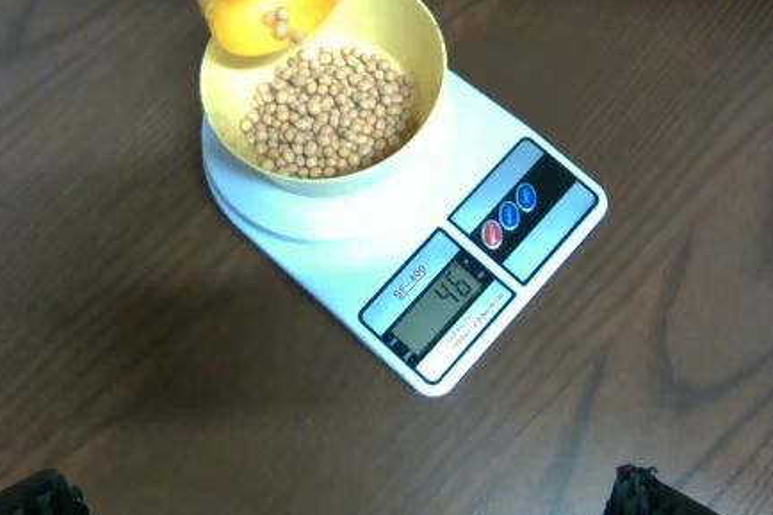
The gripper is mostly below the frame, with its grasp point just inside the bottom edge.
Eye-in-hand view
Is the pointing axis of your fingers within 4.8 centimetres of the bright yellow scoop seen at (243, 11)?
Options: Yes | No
No
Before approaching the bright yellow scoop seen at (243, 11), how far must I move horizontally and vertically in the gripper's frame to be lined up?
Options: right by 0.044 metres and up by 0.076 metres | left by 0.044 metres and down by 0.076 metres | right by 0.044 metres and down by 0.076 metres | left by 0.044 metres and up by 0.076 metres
left by 0.044 metres and up by 0.076 metres
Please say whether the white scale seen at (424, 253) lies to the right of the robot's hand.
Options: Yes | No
Yes
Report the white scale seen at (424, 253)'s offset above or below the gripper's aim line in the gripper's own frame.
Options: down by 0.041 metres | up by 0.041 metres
down by 0.041 metres
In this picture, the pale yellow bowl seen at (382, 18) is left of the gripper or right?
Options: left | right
right
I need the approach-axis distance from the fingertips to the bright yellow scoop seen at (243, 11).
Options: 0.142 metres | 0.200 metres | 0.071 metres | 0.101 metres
0.200 metres
